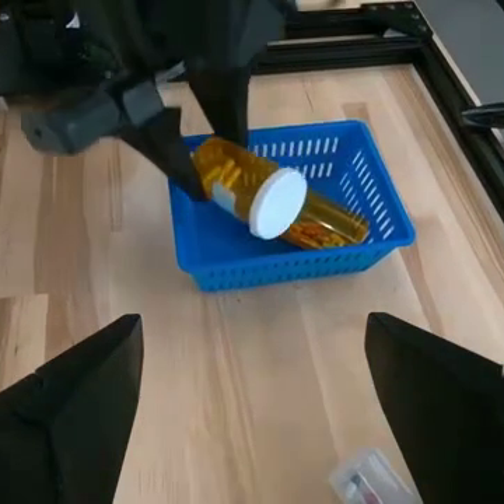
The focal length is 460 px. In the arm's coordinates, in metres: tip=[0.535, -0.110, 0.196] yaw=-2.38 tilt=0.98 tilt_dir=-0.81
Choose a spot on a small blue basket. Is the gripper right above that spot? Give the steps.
Small blue basket: pixel (219, 272)
Spot straight below the gripper: (241, 479)
Error right in the image ≈ -0.014 m
Error up in the image ≈ 0.114 m
Image right, in the arm's axes = (cos(yaw), sin(yaw)) = (cos(-2.38), sin(-2.38)) = (-0.724, -0.690)
Image up, in the arm's axes = (-sin(yaw), cos(yaw)) = (0.690, -0.724)
Move = error right × image right + error up × image up = -0.014 × (-0.724, -0.690) + 0.114 × (0.690, -0.724) = (0.089, -0.073) m
Goal = tip + move = (0.535, -0.110) + (0.089, -0.073) = (0.624, -0.183) m
Length of the move = √(0.089² + (-0.073)²) = 0.115 m
Lined up (within 0.02 m)? 0.115 ≥ 0.02, so no
